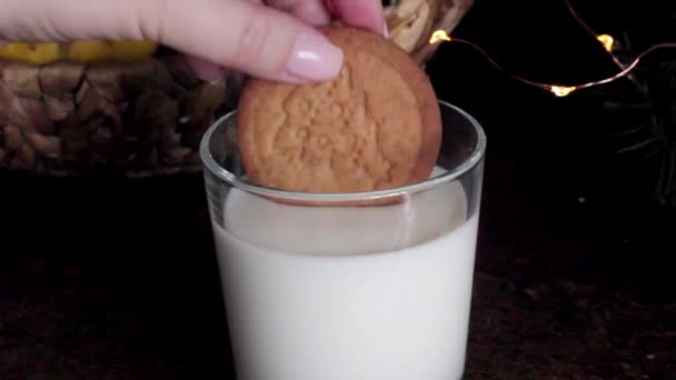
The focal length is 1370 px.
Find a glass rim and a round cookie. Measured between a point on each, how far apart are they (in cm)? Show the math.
Glass rim: pixel (341, 196), depth ≈ 38.8 cm
Round cookie: pixel (344, 122), depth ≈ 41.0 cm
Gap in the image plane ≈ 2.2 cm
Depth gap = 41.0 − 38.8 = 2.2 cm
Total distance = √(gap in the image plane² + depth gap²) = √(2.2² + 2.2²) = 3.1 cm
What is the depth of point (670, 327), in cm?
47.6
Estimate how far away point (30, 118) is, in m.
0.54
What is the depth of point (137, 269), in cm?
52.7
